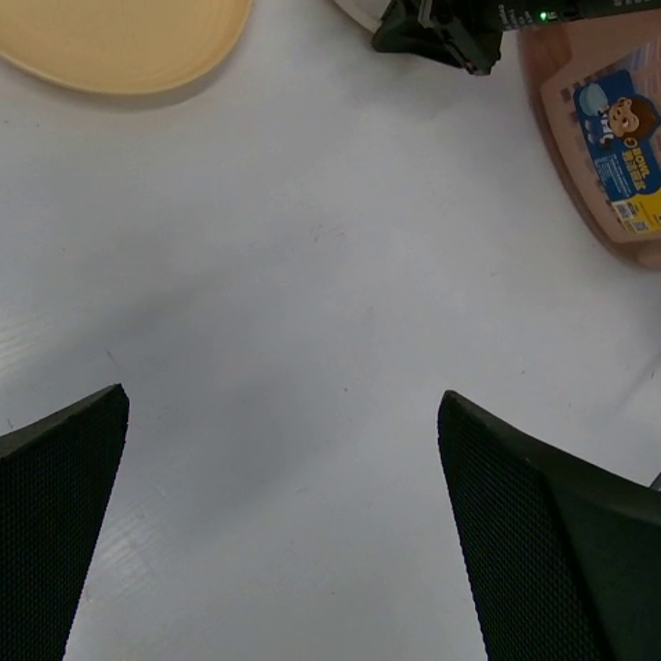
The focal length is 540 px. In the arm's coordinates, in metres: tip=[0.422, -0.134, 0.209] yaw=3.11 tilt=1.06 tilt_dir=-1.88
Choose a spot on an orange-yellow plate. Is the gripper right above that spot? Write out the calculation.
Orange-yellow plate: pixel (103, 35)
Spot straight below the gripper: (150, 396)
Offset right in the picture ≈ -0.040 m
Offset up in the picture ≈ 0.214 m
Picture right, in the arm's axes = (cos(yaw), sin(yaw)) = (cos(3.11), sin(3.11)) = (-1.000, 0.032)
Picture up, in the arm's axes = (-sin(yaw), cos(yaw)) = (-0.032, -1.000)
Move = offset right × picture right + offset up × picture up = -0.040 × (-1.000, 0.032) + 0.214 × (-0.032, -1.000) = (0.033, -0.215) m
Target = tip + move = (0.422, -0.134) + (0.033, -0.215) = (0.455, -0.349) m
Distance to move = √(0.033² + (-0.215)²) = 0.218 m
Lined up (within 0.02 m)? 0.218 ≥ 0.02, so no
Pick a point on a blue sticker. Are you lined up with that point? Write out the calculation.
Blue sticker: pixel (627, 145)
Spot straight below the gripper: (150, 396)
Offset right in the picture ≈ 0.358 m
Offset up in the picture ≈ 0.207 m
Picture right, in the arm's axes = (cos(yaw), sin(yaw)) = (cos(3.11), sin(3.11)) = (-1.000, 0.032)
Picture up, in the arm's axes = (-sin(yaw), cos(yaw)) = (-0.032, -1.000)
Move = offset right × picture right + offset up × picture up = 0.358 × (-1.000, 0.032) + 0.207 × (-0.032, -1.000) = (-0.365, -0.196) m
Target = tip + move = (0.422, -0.134) + (-0.365, -0.196) = (0.057, -0.330) m
Distance to move = √((-0.365)² + (-0.196)²) = 0.414 m
Lined up (within 0.02 m)? 0.414 ≥ 0.02, so no
